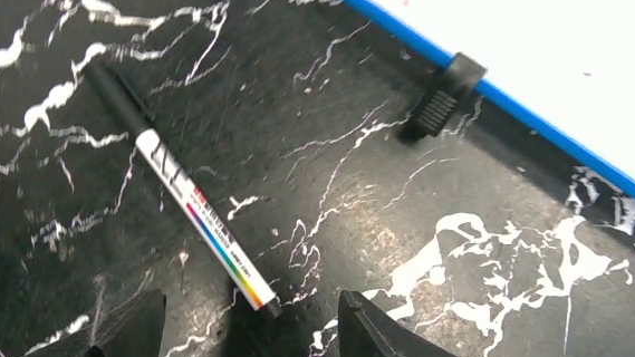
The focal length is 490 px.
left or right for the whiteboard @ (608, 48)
right
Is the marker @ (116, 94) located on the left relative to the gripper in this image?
Yes
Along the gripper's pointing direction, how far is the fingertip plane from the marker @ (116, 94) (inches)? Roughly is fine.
4 inches more.
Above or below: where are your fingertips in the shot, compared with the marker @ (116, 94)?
The fingertips appear below the marker @ (116, 94) in the shot.
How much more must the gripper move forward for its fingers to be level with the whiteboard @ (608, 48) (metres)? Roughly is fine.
0.07 metres or so.
